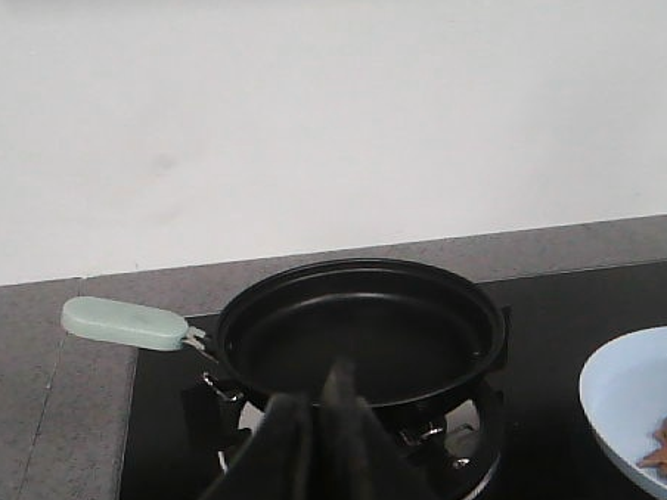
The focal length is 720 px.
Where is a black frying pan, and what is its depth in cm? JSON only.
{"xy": [421, 334], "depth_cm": 44.9}
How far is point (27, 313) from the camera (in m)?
0.621
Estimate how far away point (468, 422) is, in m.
0.454
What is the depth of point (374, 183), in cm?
67.7
